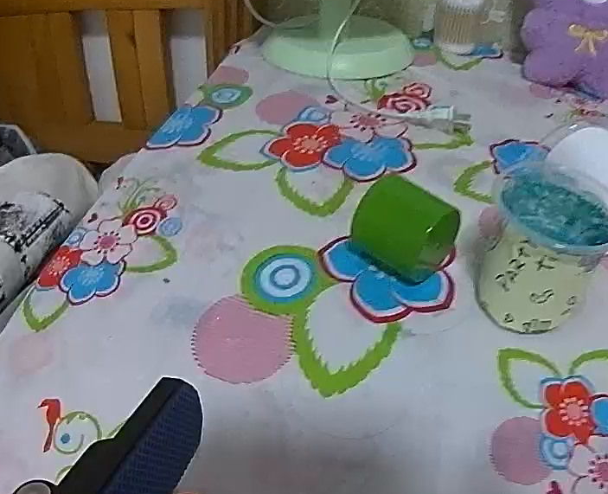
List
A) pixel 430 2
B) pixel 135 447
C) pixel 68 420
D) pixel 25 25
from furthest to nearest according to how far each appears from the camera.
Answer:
pixel 25 25 → pixel 430 2 → pixel 68 420 → pixel 135 447

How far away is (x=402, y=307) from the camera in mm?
298

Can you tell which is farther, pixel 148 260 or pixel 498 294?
pixel 148 260

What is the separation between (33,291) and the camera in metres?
0.31

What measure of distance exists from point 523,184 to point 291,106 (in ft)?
0.87

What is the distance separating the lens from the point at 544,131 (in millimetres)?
456

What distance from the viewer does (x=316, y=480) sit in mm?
222

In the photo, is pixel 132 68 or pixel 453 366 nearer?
pixel 453 366

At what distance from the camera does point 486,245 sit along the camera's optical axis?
33.5 centimetres

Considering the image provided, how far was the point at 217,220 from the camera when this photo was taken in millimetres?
359

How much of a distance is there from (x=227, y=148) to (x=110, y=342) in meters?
0.20

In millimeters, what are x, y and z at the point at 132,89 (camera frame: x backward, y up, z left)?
(-757, 231, 268)

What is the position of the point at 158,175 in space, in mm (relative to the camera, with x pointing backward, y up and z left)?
(-400, 54, 114)

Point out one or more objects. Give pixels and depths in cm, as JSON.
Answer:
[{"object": "purple plush toy", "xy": [580, 3], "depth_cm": 47.2}, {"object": "cotton swab jar", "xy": [461, 19], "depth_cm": 56.7}, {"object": "white sleeve", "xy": [602, 172], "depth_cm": 30.1}, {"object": "flowered tablecloth", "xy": [329, 493], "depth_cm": 21.7}, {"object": "green cup", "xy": [405, 231], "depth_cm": 28.8}]

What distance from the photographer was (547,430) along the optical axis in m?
0.23

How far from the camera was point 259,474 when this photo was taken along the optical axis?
224 mm

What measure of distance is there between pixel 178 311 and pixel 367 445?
131 millimetres

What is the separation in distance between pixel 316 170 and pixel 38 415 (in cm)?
26.2
